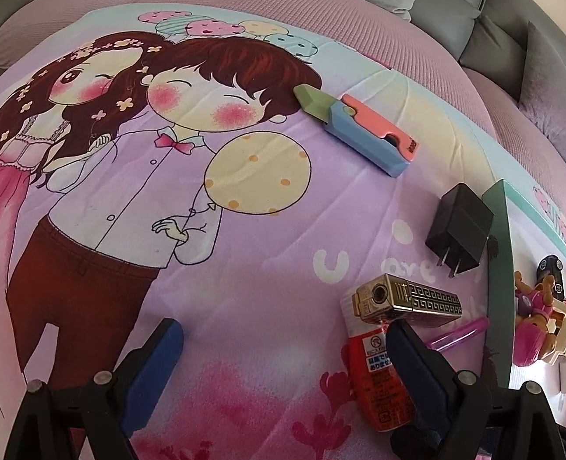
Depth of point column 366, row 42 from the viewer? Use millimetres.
327mm

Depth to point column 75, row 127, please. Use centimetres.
13.9cm

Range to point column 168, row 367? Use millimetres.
89mm

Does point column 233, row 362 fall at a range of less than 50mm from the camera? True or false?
false

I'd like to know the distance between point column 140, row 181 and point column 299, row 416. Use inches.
5.9in

